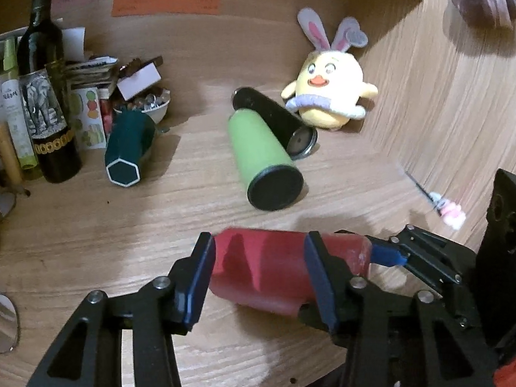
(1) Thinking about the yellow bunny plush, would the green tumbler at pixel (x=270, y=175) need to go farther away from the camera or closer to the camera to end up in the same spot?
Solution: farther
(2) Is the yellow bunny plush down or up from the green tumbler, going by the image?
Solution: up
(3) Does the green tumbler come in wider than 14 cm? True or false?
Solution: false
